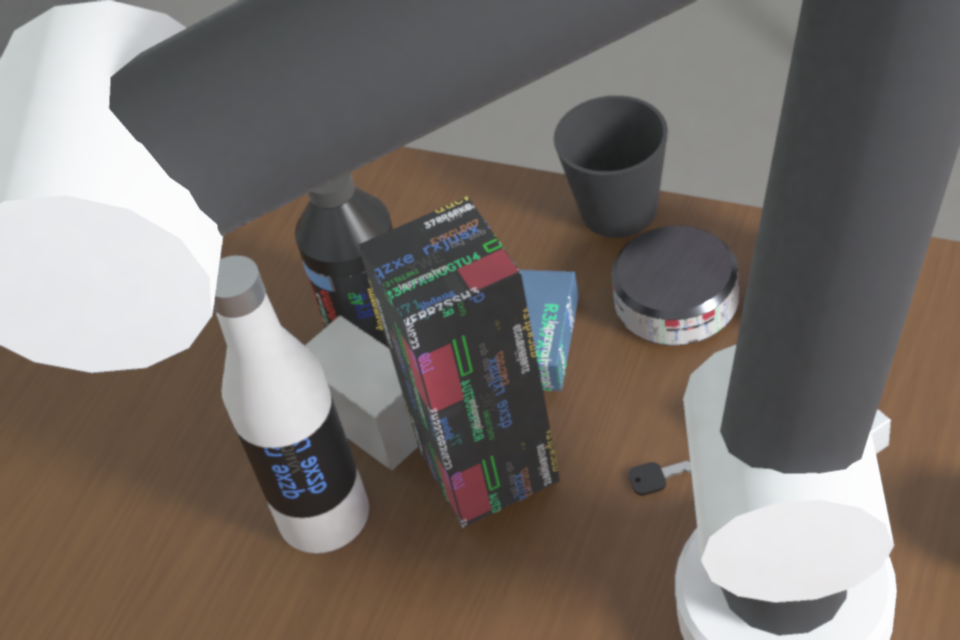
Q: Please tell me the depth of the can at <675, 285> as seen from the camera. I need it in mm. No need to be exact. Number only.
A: 1081
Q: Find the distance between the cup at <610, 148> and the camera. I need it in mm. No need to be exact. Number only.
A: 1176
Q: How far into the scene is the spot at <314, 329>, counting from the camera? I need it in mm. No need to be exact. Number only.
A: 1150
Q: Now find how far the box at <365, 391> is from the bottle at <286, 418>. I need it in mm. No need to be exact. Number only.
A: 114
